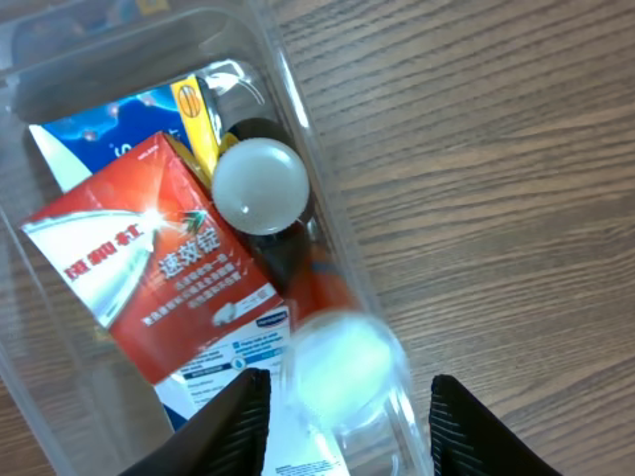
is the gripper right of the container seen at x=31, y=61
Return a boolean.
true
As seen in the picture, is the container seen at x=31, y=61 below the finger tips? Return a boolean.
false
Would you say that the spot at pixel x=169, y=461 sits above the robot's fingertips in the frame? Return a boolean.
false
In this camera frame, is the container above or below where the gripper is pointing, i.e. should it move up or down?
up
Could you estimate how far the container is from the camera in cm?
22.2
